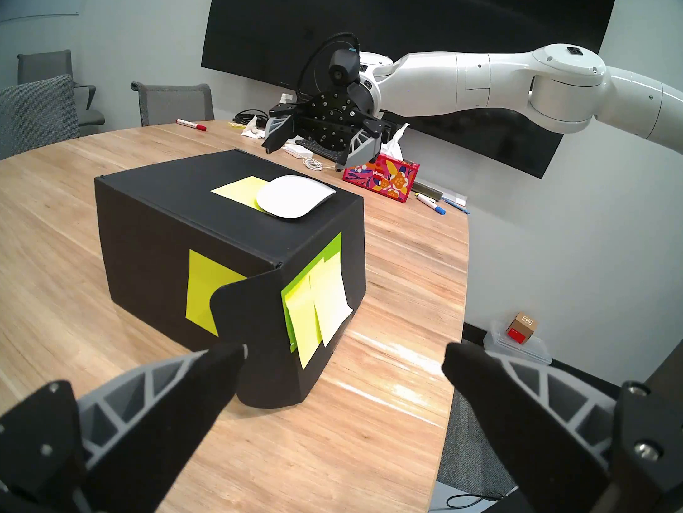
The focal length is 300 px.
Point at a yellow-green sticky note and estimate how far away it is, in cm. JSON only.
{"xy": [207, 275], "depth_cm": 25.1}
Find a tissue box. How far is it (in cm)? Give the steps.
Location: (390, 178)
Endpoints: (373, 191), (386, 155)
Apparent size = √((386 − 373)² + (191 − 155)²) = 38 px
True size ≈ 11.9 cm
Depth = focal length × true size ÷ apparent size = 300 × 11.9 ÷ 38 = 93.9 cm
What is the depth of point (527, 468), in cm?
6.4
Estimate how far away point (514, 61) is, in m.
0.36
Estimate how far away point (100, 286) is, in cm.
34.0
